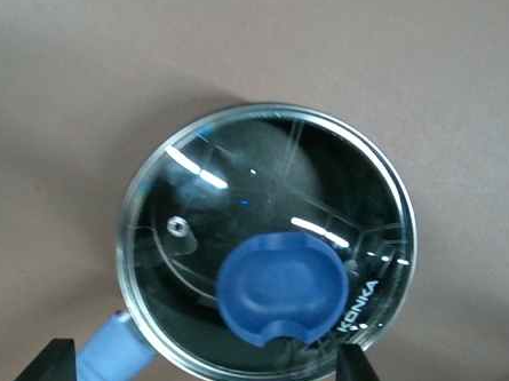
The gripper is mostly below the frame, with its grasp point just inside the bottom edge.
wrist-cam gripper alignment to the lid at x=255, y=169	right by 24 mm / up by 71 mm
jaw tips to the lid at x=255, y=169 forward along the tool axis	144 mm
